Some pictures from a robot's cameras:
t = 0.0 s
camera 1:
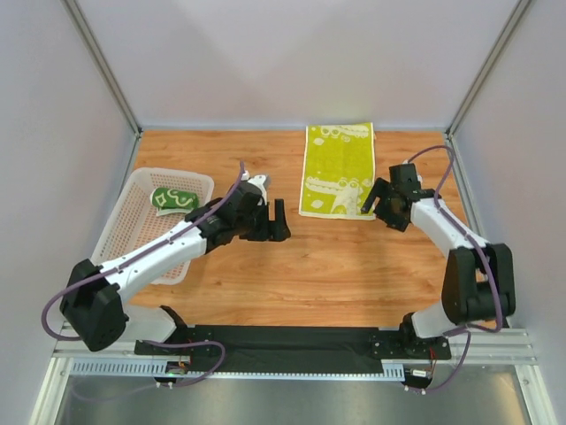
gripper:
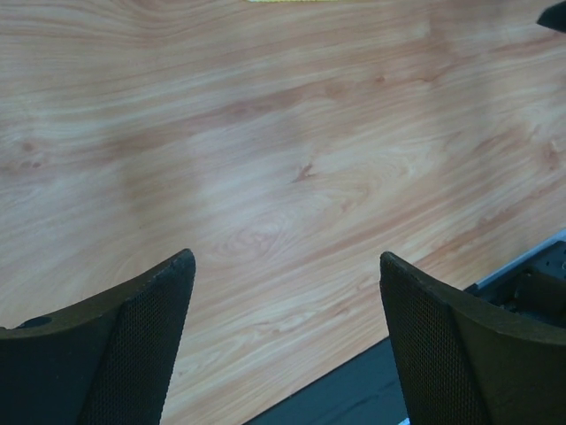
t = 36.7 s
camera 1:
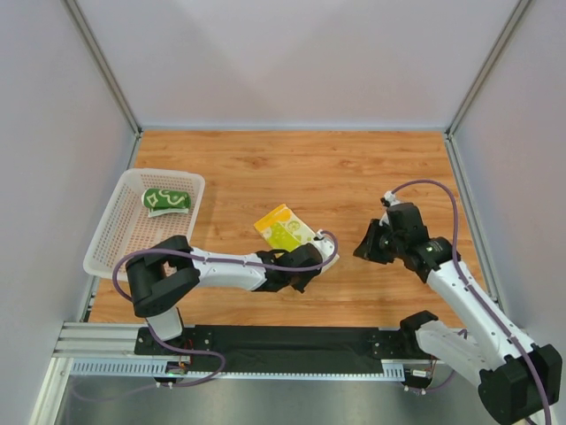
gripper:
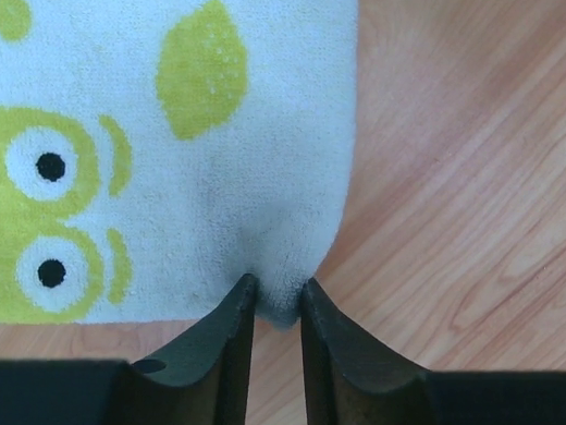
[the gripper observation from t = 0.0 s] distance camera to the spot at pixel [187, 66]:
0.242 m
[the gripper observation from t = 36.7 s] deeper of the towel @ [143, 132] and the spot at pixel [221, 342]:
the towel @ [143, 132]
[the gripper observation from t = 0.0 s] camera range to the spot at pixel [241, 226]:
0.281 m
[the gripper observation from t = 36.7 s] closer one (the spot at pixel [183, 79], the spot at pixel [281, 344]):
the spot at pixel [183, 79]
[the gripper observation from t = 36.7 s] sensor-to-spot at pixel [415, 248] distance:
0.149 m
